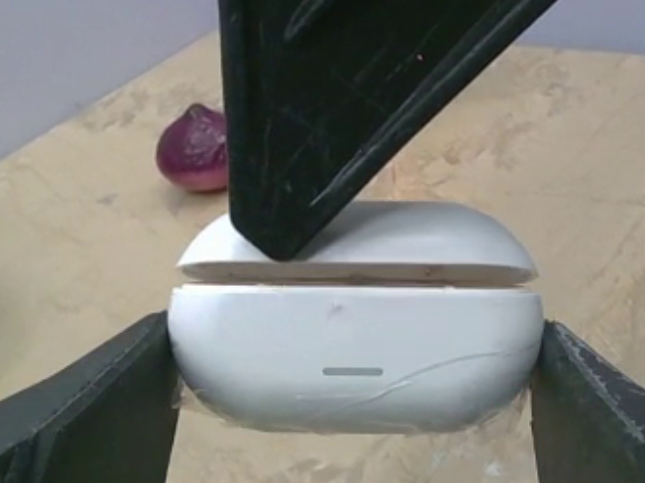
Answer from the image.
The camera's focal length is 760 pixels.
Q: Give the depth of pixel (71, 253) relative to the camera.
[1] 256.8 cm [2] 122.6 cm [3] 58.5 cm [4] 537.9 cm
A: [3] 58.5 cm
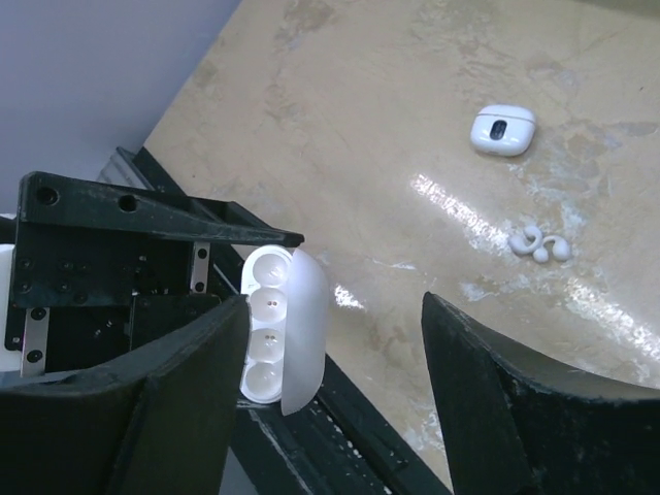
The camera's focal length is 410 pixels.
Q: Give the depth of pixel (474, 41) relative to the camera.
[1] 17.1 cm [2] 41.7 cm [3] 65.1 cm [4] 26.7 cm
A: [2] 41.7 cm
